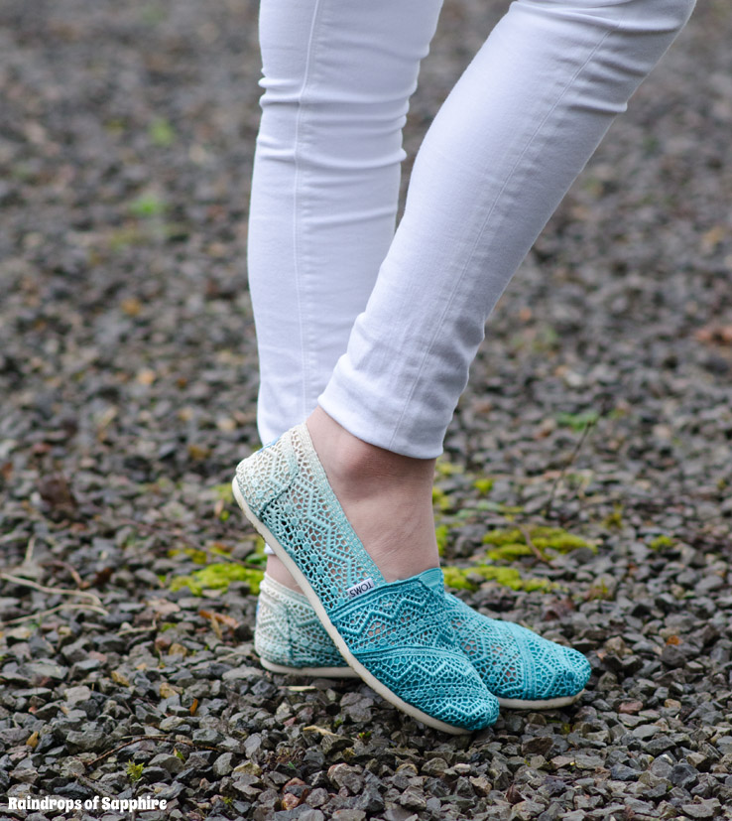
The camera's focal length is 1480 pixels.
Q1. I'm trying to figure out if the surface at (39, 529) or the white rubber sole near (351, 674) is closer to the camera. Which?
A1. Of the two, the surface at (39, 529) and the white rubber sole near (351, 674), the one nearest the camera is the white rubber sole near (351, 674).

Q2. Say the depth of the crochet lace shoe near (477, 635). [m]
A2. The crochet lace shoe near (477, 635) sits 1.024 m from the camera.

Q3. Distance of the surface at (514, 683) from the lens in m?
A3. The camera is separated from the surface at (514, 683) by 1.016 m.

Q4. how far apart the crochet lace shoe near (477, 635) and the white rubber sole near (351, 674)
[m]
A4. The white rubber sole near (351, 674) lies at a distance from the crochet lace shoe near (477, 635) of about 0.102 m.

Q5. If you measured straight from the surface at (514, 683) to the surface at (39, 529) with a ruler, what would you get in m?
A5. The 3D distance between the surface at (514, 683) and the surface at (39, 529) comes to 0.522 m.

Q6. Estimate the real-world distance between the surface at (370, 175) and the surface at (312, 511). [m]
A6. The surface at (370, 175) and the surface at (312, 511) are 0.238 m apart.

